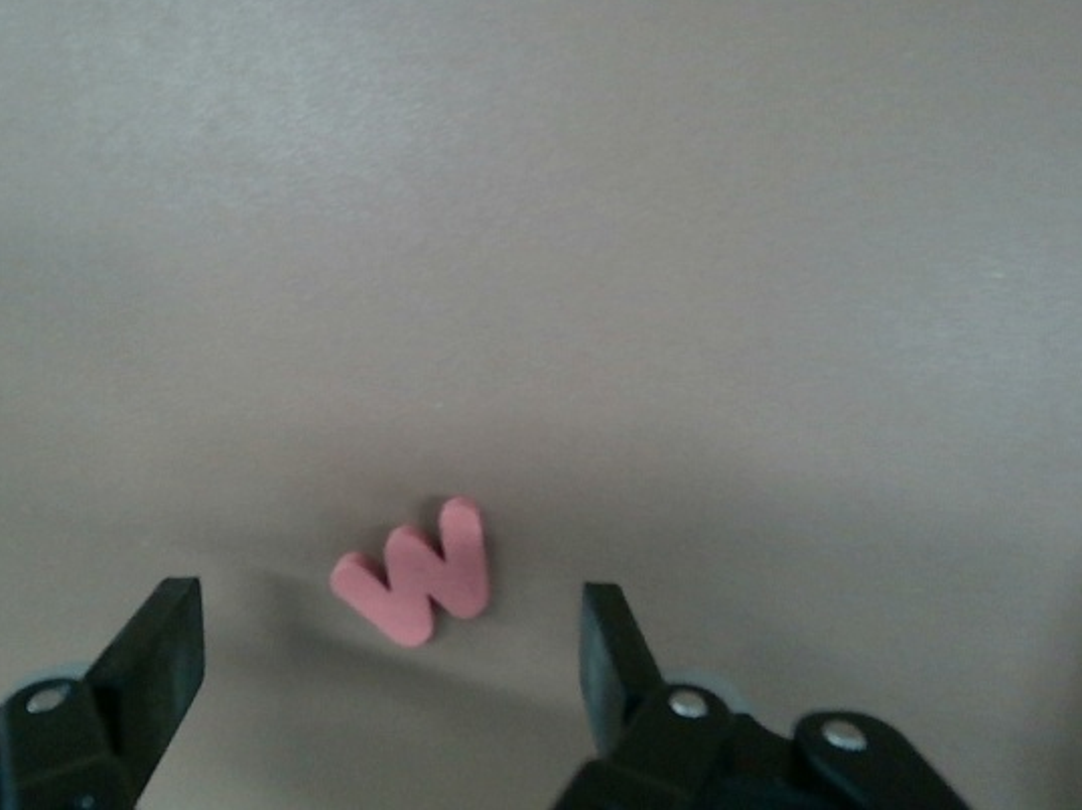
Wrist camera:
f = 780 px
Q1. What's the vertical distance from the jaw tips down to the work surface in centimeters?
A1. To bring its tips level with the work surface, the hand must descend 1.8 centimeters.

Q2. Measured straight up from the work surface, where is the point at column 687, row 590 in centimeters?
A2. The point at column 687, row 590 is 0.0 centimeters above the work surface.

